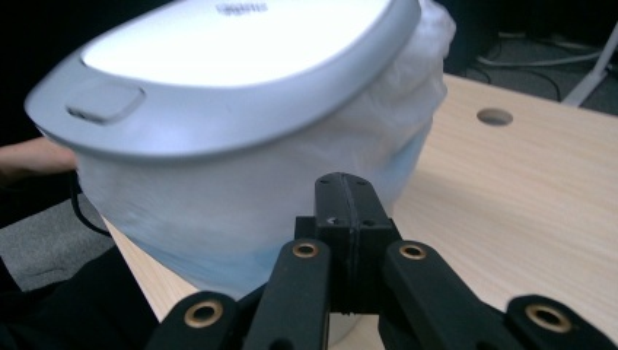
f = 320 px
> Need depth of the surface at 516,129 from the camera.
46.2 centimeters
> State how much farther from the camera the surface at 575,26 is than the surface at 177,156.
190.9 centimeters
> Report the point-to-point distance between the surface at 405,16 and the surface at 516,129.
39.9 centimeters
> Depth-wise, the surface at 290,133 or the surface at 405,16: which comes first?
The surface at 290,133
> At what distance from the camera does the surface at 207,129 appear?
11.0 centimeters
> What's the 3D distance the surface at 177,156 to the surface at 290,133?
4.0 centimeters
